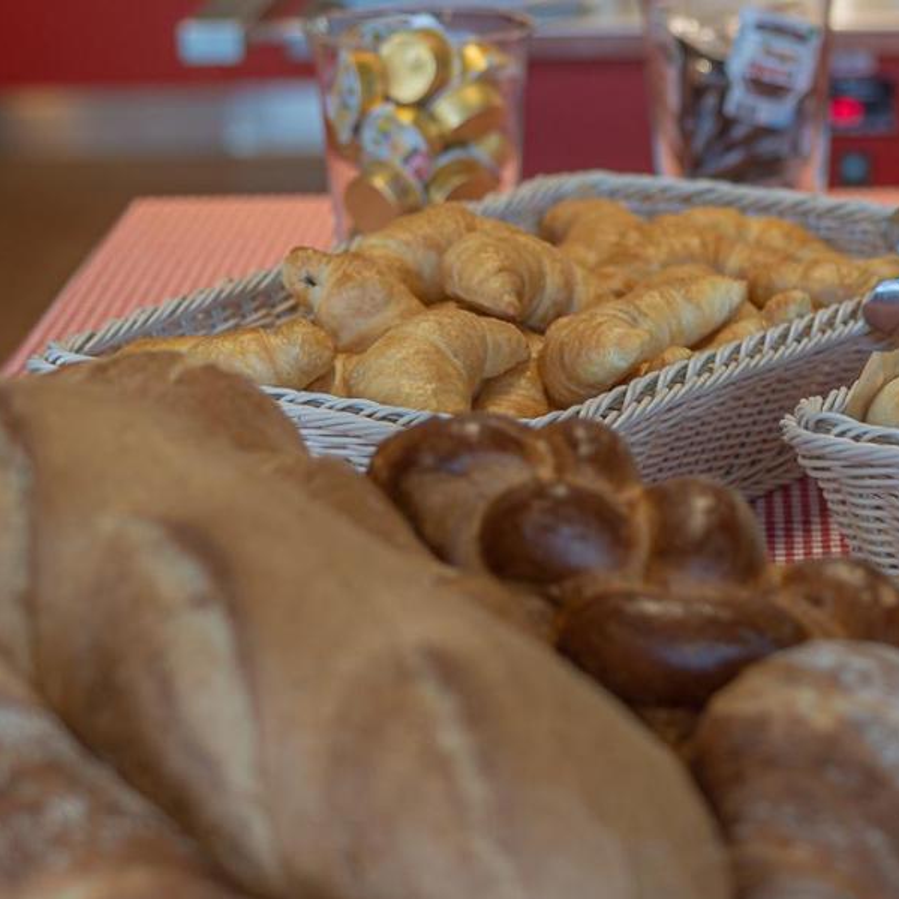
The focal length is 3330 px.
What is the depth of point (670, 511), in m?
1.15
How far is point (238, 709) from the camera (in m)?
1.03
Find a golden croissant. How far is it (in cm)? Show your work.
Location: (256, 352)
Endpoints: (120, 348), (331, 355)
Size in pixels = sqrt((331 - 120)^2 + (355 - 348)^2) = 211 px
True size ≈ 9.6 cm
Distance = focal length * true size / size in pixels = 3330 * 9.6 / 211 = 151.5 cm
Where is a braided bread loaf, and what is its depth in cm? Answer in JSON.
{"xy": [625, 555], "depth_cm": 114.3}
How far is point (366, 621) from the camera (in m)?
1.03
